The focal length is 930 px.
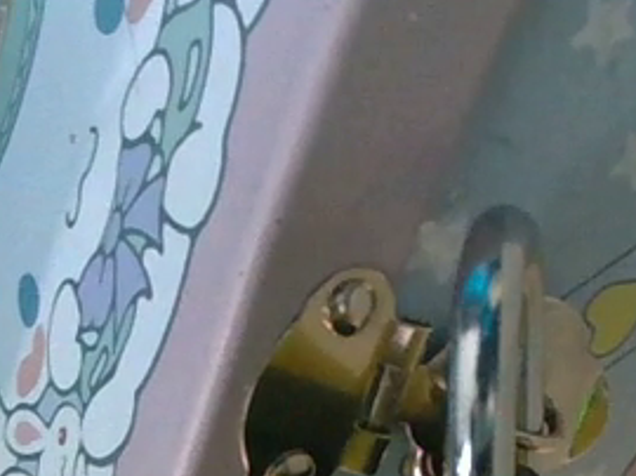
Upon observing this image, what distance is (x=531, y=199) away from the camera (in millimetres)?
79

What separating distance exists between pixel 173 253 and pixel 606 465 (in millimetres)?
55

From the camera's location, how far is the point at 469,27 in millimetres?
70

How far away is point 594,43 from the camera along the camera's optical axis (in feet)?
0.245

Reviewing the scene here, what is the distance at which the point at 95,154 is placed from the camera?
105 millimetres

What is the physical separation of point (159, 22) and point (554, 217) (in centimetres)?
4.3

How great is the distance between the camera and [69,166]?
0.112m

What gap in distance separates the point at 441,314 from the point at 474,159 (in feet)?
0.045

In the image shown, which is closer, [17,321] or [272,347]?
[272,347]

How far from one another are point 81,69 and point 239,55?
0.038 metres

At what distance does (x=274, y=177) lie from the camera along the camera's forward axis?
71mm

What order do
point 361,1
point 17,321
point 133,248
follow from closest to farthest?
1. point 361,1
2. point 133,248
3. point 17,321

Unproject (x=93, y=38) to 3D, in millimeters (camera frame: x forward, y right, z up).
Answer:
(109, -25, 22)

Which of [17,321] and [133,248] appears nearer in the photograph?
[133,248]

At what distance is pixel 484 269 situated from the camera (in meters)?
0.067

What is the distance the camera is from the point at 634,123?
0.266ft

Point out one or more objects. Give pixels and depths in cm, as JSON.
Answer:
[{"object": "brass hasp", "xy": [319, 404], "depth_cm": 7.7}, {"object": "pale blue tin", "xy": [173, 74], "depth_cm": 8.9}]

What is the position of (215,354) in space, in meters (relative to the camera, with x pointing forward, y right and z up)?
(0.074, -0.008, -0.009)
